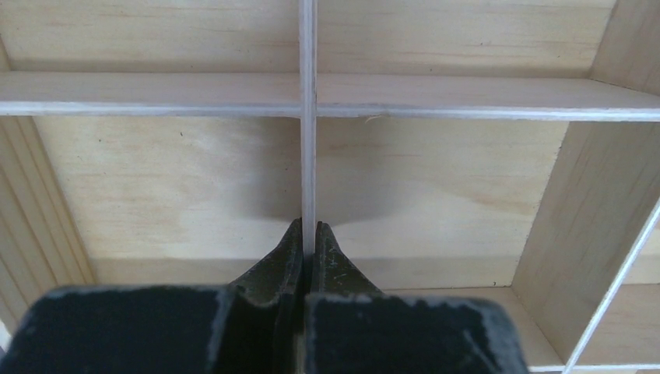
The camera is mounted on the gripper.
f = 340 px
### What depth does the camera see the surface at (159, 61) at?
0.119 m

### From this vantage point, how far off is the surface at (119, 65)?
0.119 m

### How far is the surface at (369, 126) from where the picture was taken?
0.133 m

